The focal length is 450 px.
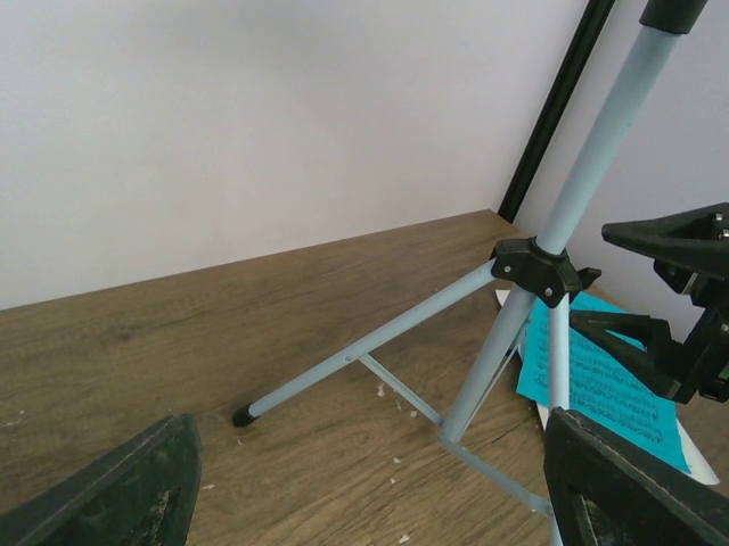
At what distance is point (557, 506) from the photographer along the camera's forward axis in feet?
0.291

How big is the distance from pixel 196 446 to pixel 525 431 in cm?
49.8

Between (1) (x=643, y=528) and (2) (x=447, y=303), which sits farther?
(2) (x=447, y=303)

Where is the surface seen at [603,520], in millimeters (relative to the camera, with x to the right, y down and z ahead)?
(41, 43, 77)

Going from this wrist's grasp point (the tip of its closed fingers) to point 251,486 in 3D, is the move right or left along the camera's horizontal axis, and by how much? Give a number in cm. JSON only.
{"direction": "left", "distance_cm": 10.9}

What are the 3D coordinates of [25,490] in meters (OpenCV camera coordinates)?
(-0.287, 0.179, 0.370)

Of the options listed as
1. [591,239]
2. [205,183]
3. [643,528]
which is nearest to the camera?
[643,528]

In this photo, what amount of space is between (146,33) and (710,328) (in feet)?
1.734

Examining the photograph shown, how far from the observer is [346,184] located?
69.0cm

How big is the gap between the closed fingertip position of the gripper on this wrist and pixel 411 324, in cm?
26.0

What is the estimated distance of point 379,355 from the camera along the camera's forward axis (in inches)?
22.38

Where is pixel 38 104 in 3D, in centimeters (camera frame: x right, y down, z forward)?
(-31.2, -16.3, 41.6)

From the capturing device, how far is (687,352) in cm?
30.2

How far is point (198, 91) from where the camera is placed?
487 mm

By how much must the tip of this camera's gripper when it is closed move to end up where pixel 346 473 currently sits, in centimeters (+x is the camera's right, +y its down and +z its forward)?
(-2.2, 15.9, 34.1)

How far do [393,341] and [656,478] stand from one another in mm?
532

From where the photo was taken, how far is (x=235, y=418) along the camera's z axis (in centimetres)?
45.3

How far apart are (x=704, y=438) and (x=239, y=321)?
0.610 metres

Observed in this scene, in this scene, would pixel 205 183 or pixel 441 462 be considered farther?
pixel 205 183

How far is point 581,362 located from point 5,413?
678 millimetres

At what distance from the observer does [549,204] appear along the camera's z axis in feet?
2.990

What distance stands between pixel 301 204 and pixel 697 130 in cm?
61.3

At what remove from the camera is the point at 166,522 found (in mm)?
81

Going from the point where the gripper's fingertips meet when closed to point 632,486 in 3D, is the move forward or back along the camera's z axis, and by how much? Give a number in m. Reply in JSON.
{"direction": "back", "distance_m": 0.031}

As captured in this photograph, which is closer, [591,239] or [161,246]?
[161,246]

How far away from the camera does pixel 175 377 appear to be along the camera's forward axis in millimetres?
485

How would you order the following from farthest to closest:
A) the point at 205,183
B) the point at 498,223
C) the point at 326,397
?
1. the point at 498,223
2. the point at 205,183
3. the point at 326,397
